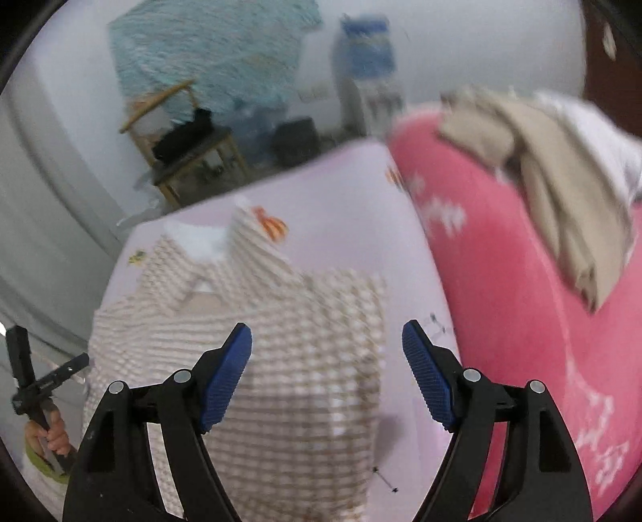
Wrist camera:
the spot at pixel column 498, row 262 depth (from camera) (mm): 183
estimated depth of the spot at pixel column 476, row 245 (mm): 202
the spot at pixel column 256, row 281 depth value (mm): 253
